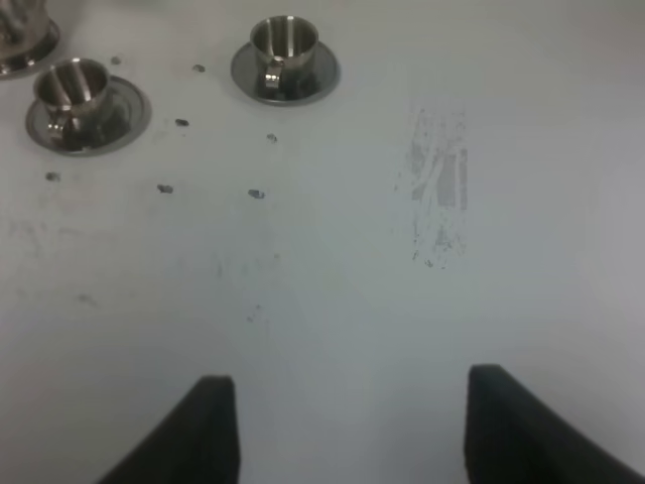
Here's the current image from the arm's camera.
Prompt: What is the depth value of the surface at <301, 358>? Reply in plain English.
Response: The z-distance from the camera to the surface at <301, 358> is 0.405 m.

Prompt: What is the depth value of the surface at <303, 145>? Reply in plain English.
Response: The z-distance from the camera to the surface at <303, 145> is 0.528 m.

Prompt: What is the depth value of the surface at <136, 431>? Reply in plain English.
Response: The z-distance from the camera to the surface at <136, 431> is 0.375 m.

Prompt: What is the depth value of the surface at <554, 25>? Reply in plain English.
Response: The z-distance from the camera to the surface at <554, 25> is 0.636 m.

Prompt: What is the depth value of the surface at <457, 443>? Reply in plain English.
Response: The z-distance from the camera to the surface at <457, 443> is 0.373 m.

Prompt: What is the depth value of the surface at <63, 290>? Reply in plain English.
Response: The z-distance from the camera to the surface at <63, 290> is 0.435 m.

